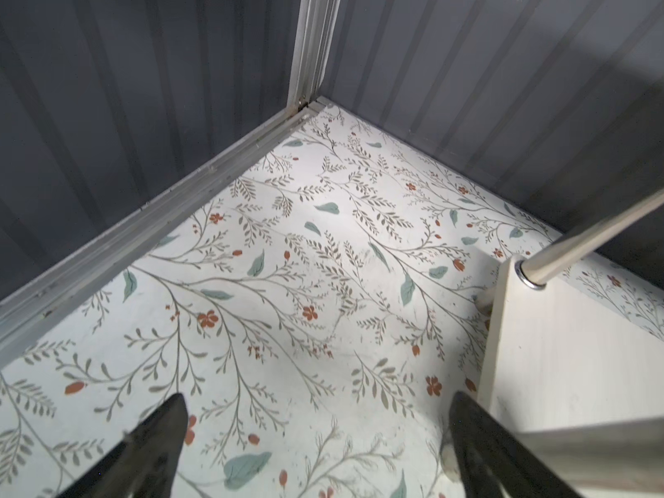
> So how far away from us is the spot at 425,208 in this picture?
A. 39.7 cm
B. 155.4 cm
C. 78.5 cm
A.
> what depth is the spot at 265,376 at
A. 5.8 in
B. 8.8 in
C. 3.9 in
B.
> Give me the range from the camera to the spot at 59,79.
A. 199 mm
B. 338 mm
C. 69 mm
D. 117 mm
A.
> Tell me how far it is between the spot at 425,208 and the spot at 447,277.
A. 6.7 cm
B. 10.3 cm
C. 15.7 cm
B.
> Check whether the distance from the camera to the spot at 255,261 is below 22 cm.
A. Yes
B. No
B.
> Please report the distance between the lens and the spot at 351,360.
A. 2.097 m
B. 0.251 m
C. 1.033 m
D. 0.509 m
B.
